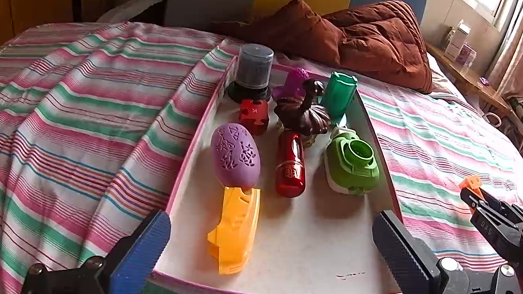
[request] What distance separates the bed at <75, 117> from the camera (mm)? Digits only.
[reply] 232
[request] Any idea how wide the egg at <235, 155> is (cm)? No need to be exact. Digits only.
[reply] 4
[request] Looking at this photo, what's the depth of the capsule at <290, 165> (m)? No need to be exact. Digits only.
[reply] 0.21
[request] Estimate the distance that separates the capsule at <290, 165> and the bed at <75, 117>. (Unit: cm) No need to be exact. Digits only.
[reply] 27
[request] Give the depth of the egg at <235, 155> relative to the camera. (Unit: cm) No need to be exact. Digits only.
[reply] 20
